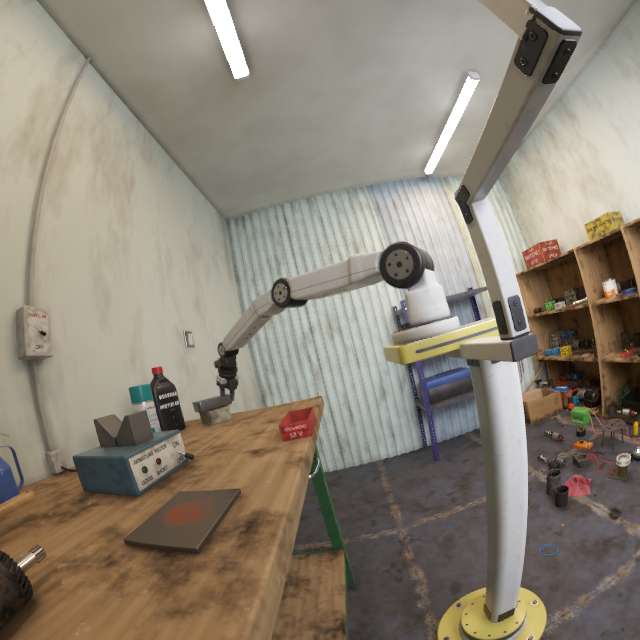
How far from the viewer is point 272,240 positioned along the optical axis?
8.175 feet

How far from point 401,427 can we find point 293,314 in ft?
4.320

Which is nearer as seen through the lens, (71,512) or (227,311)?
(71,512)

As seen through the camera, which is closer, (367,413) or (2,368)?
(2,368)

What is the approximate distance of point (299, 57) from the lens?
3.314 ft

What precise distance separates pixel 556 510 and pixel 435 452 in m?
1.109

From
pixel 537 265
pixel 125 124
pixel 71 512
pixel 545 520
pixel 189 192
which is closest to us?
pixel 71 512

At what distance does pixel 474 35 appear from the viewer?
0.858 metres

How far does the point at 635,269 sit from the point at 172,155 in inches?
112.84

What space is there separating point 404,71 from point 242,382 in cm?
228.6

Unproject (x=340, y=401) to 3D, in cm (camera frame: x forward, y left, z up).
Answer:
(232.3, -16.8, -66.7)

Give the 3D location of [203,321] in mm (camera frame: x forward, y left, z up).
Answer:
(1622, 683, -9)

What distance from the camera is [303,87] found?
1225 millimetres

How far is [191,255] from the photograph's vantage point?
1631 millimetres

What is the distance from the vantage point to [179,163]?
1.560 meters

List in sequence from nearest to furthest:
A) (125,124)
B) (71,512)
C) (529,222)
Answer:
(71,512) < (125,124) < (529,222)

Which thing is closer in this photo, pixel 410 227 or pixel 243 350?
pixel 243 350

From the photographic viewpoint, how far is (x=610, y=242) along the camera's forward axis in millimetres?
1338

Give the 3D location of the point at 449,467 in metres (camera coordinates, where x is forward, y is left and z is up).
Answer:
(1.742, -0.914, -1.041)

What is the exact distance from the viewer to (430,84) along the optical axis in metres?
1.279

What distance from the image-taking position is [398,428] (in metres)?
2.286

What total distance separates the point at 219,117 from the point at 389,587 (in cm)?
242.9

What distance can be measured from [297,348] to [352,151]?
63.78 inches
